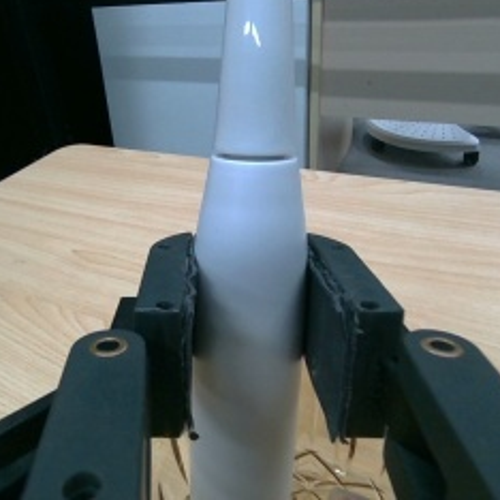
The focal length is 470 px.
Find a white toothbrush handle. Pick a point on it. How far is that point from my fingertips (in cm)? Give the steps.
Where the fingertips would meet: at (242, 279), depth: about 11.2 cm
White toothbrush handle: at (251, 201), depth: about 8.9 cm
Ahead = object depth - fingertip depth = 8.9 - 11.2 = -2.3 cm
Right of the fingertips: about 0.0 cm
Down from the fingertips: about -1.6 cm
Distance = sqrt(ahead^2 + right^2 + down^2) = sqrt((-2.3)^2 + 0.0^2 + (-1.6)^2) = 2.8 cm
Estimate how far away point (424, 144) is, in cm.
172.7
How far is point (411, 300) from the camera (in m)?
0.266
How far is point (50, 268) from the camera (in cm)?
32.6
